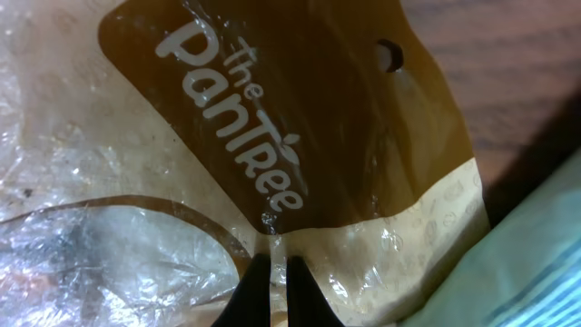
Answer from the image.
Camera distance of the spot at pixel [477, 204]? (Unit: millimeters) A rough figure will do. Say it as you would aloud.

eighty-two millimetres

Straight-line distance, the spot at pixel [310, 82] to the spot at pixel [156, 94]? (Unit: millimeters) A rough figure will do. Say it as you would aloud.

thirty-seven millimetres

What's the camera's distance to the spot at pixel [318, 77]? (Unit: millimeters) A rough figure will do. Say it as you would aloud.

sixty-seven millimetres

